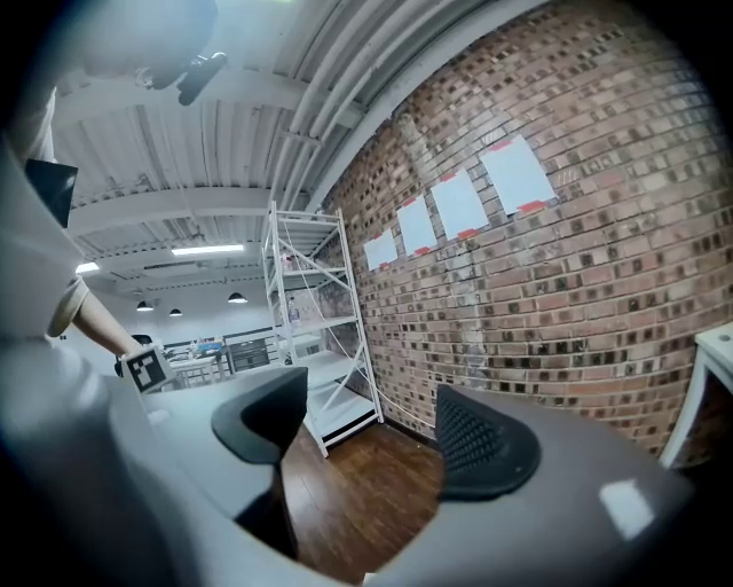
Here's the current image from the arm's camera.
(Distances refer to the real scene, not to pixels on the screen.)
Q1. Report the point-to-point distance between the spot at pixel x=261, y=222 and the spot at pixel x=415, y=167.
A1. 3.168 m

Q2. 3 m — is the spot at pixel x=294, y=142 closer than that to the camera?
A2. yes

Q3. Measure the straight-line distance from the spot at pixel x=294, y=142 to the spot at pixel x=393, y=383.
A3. 2.556 m

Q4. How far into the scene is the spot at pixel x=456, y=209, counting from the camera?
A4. 0.729 m

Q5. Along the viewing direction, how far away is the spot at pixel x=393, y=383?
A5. 1.219 m

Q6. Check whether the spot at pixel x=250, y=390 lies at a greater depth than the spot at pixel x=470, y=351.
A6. no

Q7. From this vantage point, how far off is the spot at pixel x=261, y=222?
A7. 2.948 m

